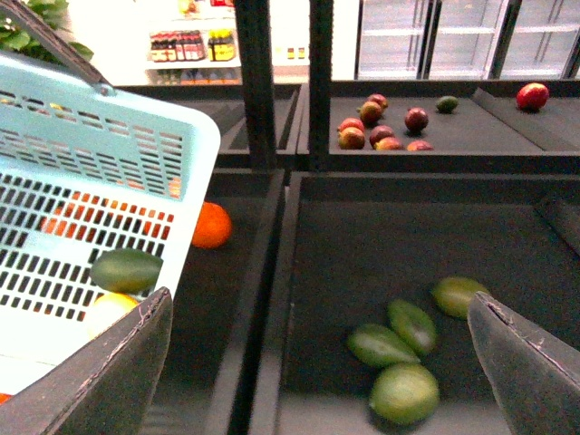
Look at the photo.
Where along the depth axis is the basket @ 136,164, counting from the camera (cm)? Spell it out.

forty-six centimetres

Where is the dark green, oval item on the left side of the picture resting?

It is in the pale, slatted basket.

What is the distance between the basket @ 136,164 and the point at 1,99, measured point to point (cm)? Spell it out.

fifteen centimetres

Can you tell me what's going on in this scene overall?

It looks like a produce display in a store, with dark compartments holding a few green items in front and a group of reddish round fruits farther back. A pale slatted basket with some produce in it is tilted at the left, and shelves of bottles stand in the background. Two gripper fingers reach in from the lower corners.

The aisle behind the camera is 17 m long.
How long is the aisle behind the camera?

17 m

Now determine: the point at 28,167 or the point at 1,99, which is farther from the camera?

the point at 28,167

